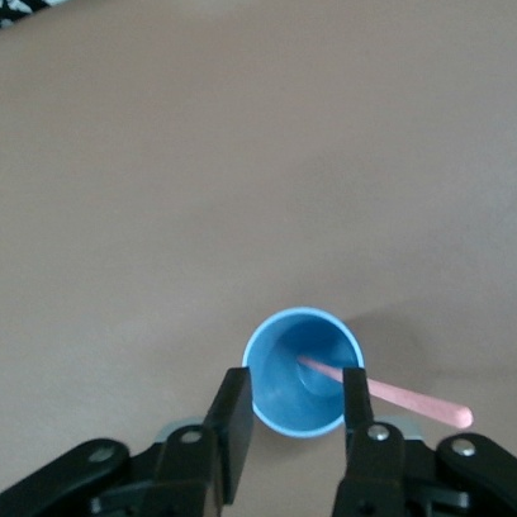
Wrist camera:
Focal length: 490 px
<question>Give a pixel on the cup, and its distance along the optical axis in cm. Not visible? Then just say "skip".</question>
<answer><280, 360>, 37.8 centimeters</answer>
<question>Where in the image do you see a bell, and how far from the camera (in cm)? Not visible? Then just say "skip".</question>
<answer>skip</answer>
